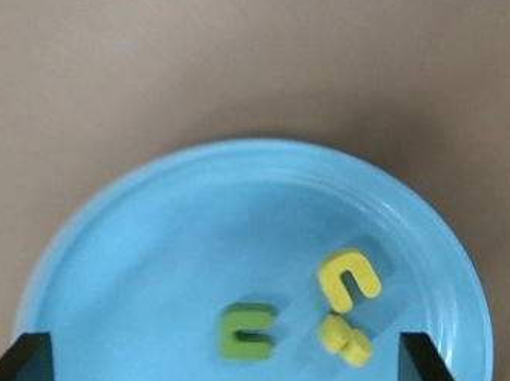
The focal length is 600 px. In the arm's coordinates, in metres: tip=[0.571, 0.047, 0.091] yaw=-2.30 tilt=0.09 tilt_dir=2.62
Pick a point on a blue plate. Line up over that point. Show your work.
Blue plate: at (124, 270)
Where the gripper would land: (237, 227)
Error right in the image ≈ -0.048 m
Error up in the image ≈ -0.018 m
Image right, in the arm's axes = (cos(yaw), sin(yaw)) = (cos(-2.30), sin(-2.30)) = (-0.666, -0.746)
Image up, in the arm's axes = (-sin(yaw), cos(yaw)) = (0.746, -0.666)
Move = error right × image right + error up × image up = -0.048 × (-0.666, -0.746) + (-0.018) × (0.746, -0.666) = (0.019, 0.048) m
Target = tip + move = (0.571, 0.047) + (0.019, 0.048) = (0.590, 0.095) m
Length of the move = √(0.019² + 0.048²) = 0.052 m
Lined up to begin with (within 0.02 m)? 0.052 ≥ 0.02, so no
